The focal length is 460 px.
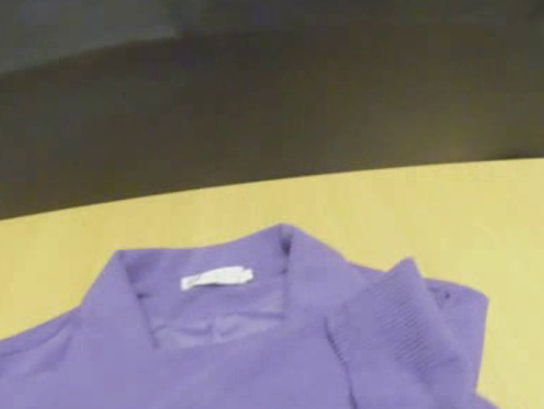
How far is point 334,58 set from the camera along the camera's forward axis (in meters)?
0.437

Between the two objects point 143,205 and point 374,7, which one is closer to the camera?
point 374,7

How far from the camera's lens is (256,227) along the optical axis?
1.375 ft

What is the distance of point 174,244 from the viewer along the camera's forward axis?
1.330 feet

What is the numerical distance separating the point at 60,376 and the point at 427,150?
0.463 m

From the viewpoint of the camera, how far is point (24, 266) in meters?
0.386

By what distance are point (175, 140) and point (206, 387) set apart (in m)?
0.313

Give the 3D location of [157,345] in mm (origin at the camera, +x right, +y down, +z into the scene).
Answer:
(-83, 104, 281)

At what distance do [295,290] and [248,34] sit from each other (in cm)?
28.6

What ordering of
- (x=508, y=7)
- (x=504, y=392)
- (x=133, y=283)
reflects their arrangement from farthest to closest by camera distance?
(x=508, y=7)
(x=133, y=283)
(x=504, y=392)

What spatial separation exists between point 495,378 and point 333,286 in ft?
0.439

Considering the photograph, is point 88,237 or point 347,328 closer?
point 347,328

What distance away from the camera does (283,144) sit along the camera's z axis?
48.8 centimetres

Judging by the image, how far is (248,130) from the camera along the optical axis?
476 mm

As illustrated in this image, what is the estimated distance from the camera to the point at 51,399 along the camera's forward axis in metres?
0.237

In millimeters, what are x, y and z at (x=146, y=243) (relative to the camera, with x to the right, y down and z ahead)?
(-122, 38, 410)

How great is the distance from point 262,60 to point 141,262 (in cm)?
24.8

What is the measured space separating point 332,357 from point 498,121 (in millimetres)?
410

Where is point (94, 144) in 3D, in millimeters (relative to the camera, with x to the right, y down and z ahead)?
(-202, -76, 465)

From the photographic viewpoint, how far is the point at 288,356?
0.254m

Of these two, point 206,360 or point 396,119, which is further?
point 396,119

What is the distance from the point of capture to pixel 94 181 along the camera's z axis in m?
0.488

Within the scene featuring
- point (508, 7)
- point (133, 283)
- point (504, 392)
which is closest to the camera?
point (504, 392)
